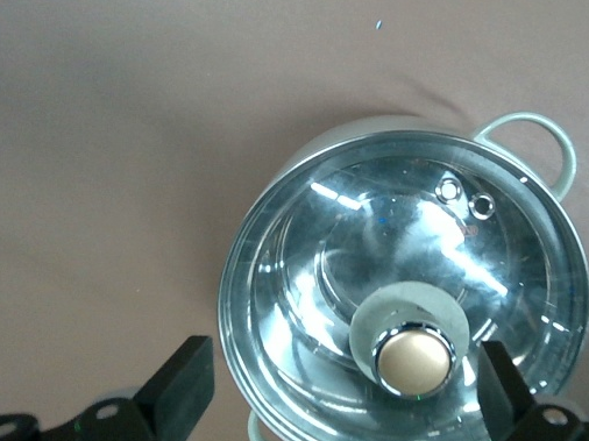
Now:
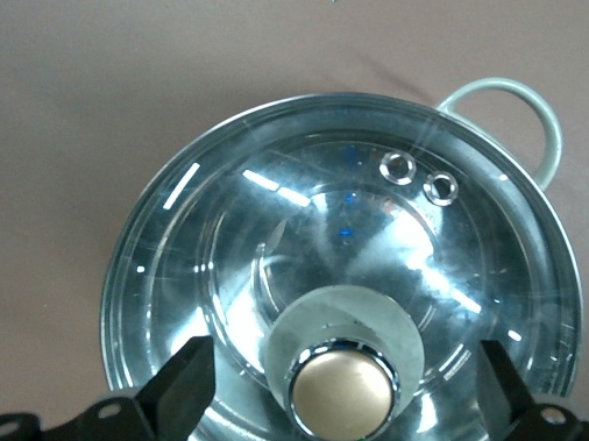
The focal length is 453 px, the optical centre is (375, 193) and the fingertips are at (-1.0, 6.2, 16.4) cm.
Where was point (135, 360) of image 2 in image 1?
[243, 344]
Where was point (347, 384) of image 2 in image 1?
[417, 354]
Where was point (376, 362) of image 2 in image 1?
[437, 337]
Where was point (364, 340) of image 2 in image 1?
[427, 322]
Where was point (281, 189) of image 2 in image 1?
[337, 197]
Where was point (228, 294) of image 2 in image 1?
[299, 286]
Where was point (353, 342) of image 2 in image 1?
[418, 324]
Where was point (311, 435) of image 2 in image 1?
[393, 393]
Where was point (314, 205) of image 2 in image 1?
[364, 207]
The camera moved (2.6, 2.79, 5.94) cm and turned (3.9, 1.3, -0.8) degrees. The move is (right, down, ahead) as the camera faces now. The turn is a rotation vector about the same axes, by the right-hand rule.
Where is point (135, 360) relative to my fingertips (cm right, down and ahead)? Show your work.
Match in image 1: (243, 344)
Lens distortion: small
Without the rotation = (243, 344) rotated by (-3.9, -1.3, 0.8) degrees = (226, 378)
Shift in x = 226 - 135 = 91 px
Pixels from centre = 226 - 375 = -149 px
Depth = (focal length * move right - pixels from centre * move ahead) / shift = (453 * 2.6 - (-149) * 5.94) / 91 = (1177.8 - (-885.06)) / 91 = 2062.86 / 91 = 22.7 cm
Right of the camera = (x - centre x) * depth / focal length = (135 - 375) * 22.7 / 453 = -12.0 cm
Down from the camera = (y - centre y) * depth / focal length = (360 - 193) * 22.7 / 453 = 8.4 cm
From the fingertips = (right, down, depth) - fingertips = (-12.0, 8.4, 22.7) - (-1.0, 6.2, 16.4) = (-11.0, 2.2, 6.3) cm
Is that point where the fingertips would close? no
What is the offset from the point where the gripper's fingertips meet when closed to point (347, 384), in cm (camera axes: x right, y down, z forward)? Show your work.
Match in image 1: (417, 354)
Lens distortion: small
Without the rotation = (417, 354) rotated by (-3.9, -1.3, 0.8) degrees = (405, 390)
Shift in x = 405 - 347 = 58 px
Pixels from centre = 405 - 375 = 30 px
Depth = (focal length * move right - pixels from centre * move ahead) / shift = (453 * 2.6 - 30 * 5.94) / 58 = (1177.8 - 178.2) / 58 = 999.6 / 58 = 17.2 cm
Right of the camera = (x - centre x) * depth / focal length = (347 - 375) * 17.2 / 453 = -1.1 cm
Down from the camera = (y - centre y) * depth / focal length = (384 - 193) * 17.2 / 453 = 7.3 cm
From the fingertips = (right, down, depth) - fingertips = (-1.1, 7.3, 17.2) - (-1.0, 6.2, 16.4) = (-0.1, 1.1, 0.8) cm
Is that point where the fingertips would close? maybe
